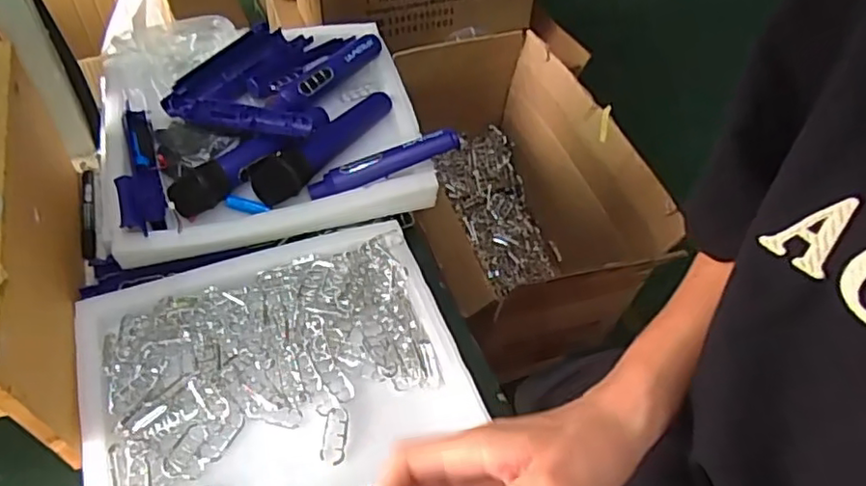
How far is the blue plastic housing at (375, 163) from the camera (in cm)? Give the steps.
Edge pixels: (308, 193), (459, 137)
Physical size ≈ 17.7 cm
Apparent size = √((459 − 308)² + (193 − 137)²) = 161 px
Focal length ≈ 630 px
Distance from the camera = focal length × physical size ÷ apparent size = 630 × 17.7 ÷ 161 = 69.3 cm
